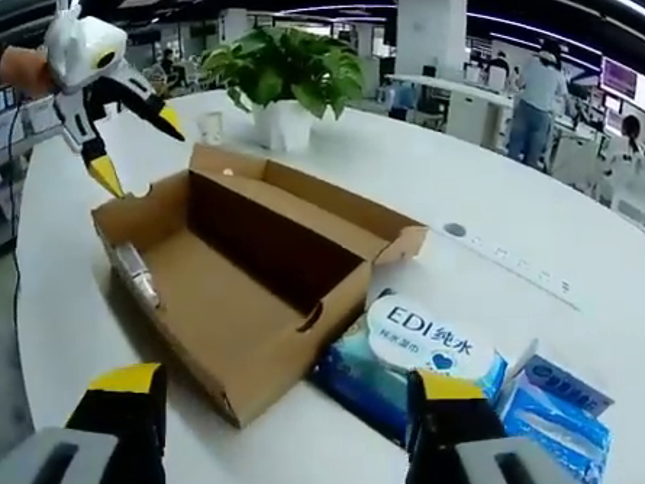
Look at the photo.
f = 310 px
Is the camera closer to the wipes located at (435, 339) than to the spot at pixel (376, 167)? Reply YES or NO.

YES.

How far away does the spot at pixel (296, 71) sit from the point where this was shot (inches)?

22.7 inches.

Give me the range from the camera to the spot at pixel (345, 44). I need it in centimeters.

58.2 centimeters.

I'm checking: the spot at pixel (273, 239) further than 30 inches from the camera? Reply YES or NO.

NO.

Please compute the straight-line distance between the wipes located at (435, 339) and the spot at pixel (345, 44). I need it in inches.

24.9 inches.

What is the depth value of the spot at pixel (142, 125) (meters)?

0.962 meters.

